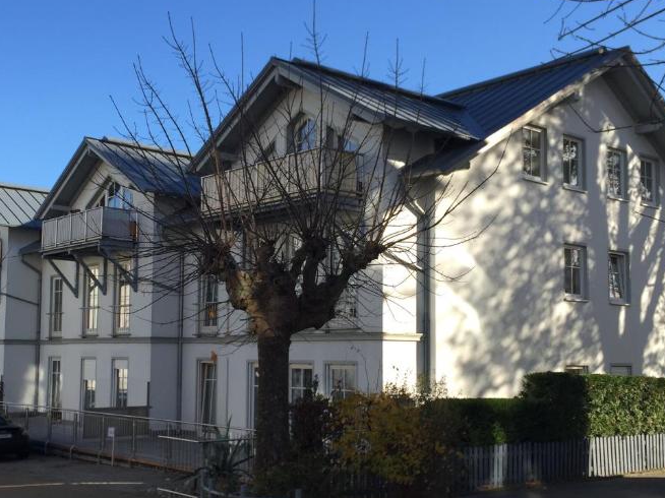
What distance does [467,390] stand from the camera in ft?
66.7

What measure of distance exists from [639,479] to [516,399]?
138 inches

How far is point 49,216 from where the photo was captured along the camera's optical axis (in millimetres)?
30318

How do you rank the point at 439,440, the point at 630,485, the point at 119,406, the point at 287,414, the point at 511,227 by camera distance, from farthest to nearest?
1. the point at 119,406
2. the point at 511,227
3. the point at 630,485
4. the point at 439,440
5. the point at 287,414

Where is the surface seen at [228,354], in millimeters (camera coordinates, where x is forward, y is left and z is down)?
(23666, 2817, 2842)

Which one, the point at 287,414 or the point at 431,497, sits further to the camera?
the point at 431,497

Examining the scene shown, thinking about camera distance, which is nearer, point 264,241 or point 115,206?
point 264,241

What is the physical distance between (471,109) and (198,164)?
24.5 ft

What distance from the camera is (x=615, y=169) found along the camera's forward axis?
82.3 ft

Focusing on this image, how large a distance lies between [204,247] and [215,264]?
10.2 inches

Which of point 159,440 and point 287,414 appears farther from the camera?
point 159,440

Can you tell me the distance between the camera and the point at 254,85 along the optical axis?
20344 mm

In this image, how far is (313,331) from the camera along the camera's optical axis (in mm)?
20635

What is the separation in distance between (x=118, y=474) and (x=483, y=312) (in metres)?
9.12

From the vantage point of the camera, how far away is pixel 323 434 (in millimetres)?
13893

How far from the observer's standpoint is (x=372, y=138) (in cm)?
1939

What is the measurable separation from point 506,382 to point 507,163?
17.3 ft

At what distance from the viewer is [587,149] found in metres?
23.9

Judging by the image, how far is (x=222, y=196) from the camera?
35.5 ft

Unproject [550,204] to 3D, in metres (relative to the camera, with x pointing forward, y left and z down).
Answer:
(22.66, -5.50, -1.11)

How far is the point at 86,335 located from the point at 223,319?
6987 millimetres

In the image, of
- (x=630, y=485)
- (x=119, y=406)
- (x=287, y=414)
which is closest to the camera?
(x=287, y=414)

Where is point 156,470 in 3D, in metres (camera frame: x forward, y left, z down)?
(19.55, 3.97, 4.97)
